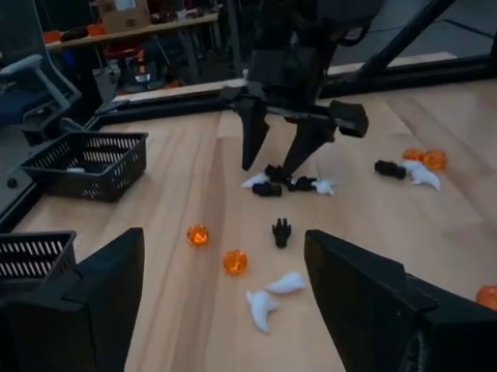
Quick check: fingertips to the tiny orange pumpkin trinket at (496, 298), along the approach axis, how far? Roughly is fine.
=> Estimated 10cm.
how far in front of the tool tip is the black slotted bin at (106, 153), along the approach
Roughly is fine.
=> 41cm from the fingertips.
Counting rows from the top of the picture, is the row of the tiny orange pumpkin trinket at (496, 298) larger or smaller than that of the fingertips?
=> The row number is larger for the tiny orange pumpkin trinket at (496, 298).
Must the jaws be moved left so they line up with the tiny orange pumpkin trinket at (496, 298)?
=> No.
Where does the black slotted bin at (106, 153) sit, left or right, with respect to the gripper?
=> Going by the photo, left.
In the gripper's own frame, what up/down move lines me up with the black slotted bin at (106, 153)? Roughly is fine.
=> You'd move 7cm down.
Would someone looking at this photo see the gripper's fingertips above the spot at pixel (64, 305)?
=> Yes.
